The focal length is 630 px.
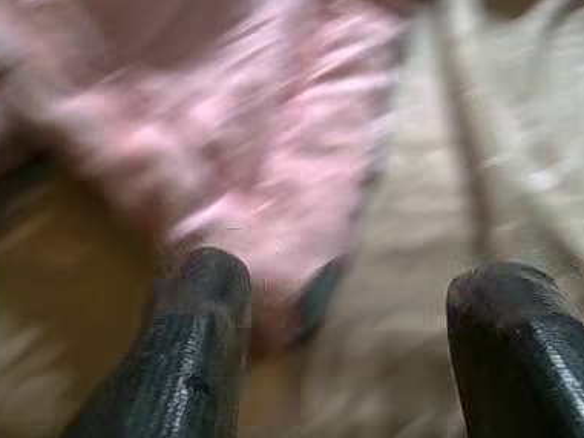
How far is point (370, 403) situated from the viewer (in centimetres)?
27.1

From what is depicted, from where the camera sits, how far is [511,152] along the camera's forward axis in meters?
0.352

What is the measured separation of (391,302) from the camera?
28.1 cm

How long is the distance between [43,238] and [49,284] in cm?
2.2

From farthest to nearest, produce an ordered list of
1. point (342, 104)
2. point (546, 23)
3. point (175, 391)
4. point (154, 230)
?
1. point (546, 23)
2. point (342, 104)
3. point (154, 230)
4. point (175, 391)

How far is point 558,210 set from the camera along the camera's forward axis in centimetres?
31.9

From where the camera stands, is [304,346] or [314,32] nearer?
[304,346]

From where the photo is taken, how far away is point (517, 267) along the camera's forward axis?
97mm

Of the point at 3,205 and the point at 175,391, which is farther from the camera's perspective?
the point at 3,205

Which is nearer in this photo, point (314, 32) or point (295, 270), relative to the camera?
point (295, 270)

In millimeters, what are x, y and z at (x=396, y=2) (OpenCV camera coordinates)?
(62, -130, 376)

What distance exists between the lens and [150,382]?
6.3 cm

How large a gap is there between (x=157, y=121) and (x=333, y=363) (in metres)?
0.133

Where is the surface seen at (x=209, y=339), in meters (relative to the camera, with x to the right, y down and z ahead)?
(-0.009, 0.014, 0.069)

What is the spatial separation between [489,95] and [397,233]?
5.25 inches

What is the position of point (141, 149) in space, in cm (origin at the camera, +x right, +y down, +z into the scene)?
(-6.3, -2.9, 26.3)

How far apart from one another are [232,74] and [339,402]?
0.168 m

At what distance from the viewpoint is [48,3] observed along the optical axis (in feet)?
0.912

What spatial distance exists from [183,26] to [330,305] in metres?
0.154

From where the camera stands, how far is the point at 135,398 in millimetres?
61

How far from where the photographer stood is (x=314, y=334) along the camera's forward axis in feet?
0.901

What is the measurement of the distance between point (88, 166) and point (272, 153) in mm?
88

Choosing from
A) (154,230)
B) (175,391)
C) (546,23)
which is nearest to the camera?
(175,391)
